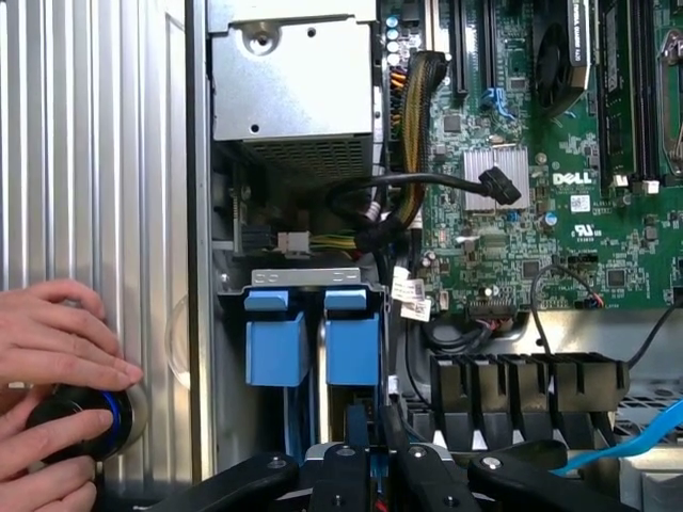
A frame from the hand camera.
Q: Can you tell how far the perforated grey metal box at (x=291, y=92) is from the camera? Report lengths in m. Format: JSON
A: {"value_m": 0.16}
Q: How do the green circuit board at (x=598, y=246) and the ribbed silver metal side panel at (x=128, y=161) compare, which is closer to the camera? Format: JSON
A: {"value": "green circuit board"}
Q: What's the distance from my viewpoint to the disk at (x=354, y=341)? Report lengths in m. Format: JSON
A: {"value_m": 0.17}
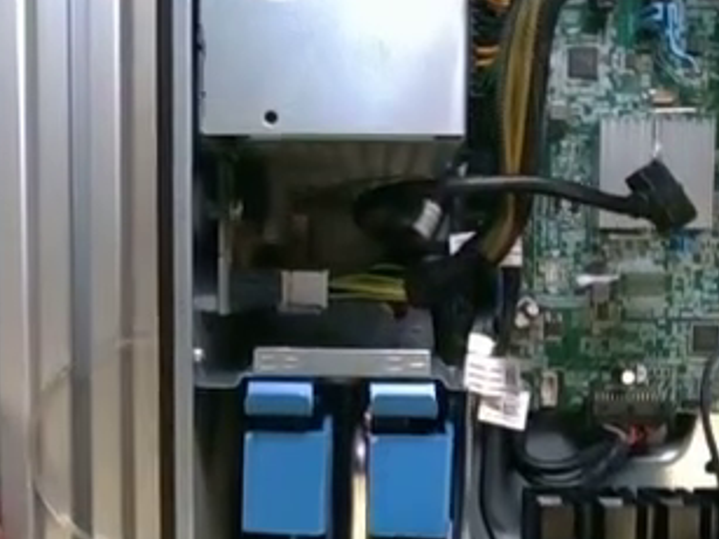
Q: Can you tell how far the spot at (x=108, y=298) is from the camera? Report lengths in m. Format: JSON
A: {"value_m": 0.39}
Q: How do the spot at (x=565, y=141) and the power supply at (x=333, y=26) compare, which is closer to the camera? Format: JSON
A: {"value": "power supply at (x=333, y=26)"}
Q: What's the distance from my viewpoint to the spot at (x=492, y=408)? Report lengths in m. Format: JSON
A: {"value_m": 0.31}
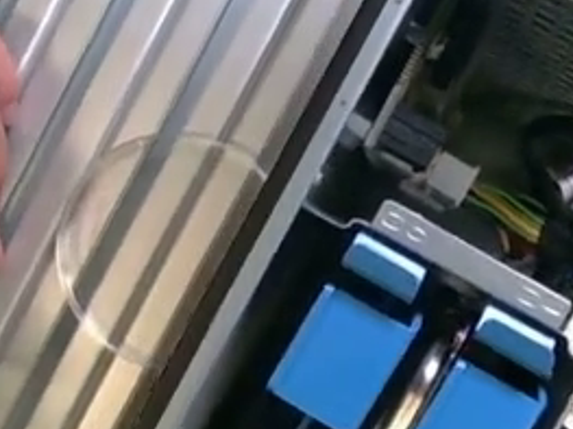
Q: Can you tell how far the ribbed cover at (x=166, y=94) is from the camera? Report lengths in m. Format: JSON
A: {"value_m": 0.35}
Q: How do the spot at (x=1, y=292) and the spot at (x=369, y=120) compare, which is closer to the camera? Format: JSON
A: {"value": "spot at (x=369, y=120)"}
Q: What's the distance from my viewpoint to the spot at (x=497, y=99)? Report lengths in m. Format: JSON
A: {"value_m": 0.28}
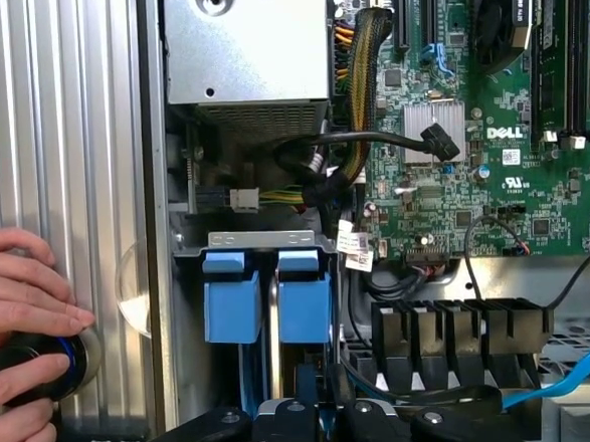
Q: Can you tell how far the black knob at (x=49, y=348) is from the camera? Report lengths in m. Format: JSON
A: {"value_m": 0.29}
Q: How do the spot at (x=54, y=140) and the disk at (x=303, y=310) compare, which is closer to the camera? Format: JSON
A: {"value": "disk at (x=303, y=310)"}
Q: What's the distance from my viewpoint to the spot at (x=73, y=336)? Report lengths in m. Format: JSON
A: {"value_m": 0.31}
